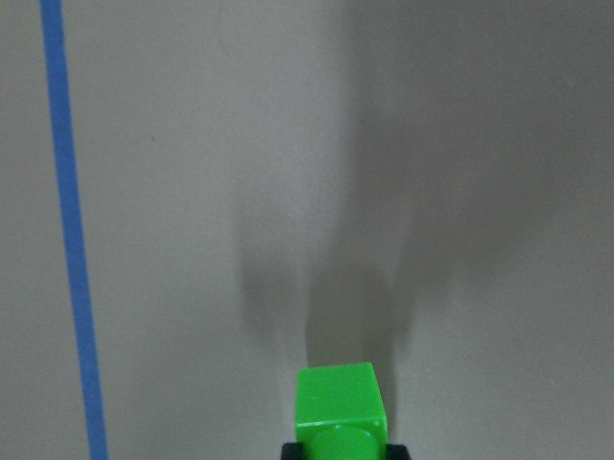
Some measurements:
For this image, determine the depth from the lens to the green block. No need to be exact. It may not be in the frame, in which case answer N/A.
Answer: Somewhere near 15 centimetres.
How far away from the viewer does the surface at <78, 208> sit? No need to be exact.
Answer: I'd estimate 21 centimetres.
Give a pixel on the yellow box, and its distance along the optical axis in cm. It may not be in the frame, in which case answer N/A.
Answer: N/A
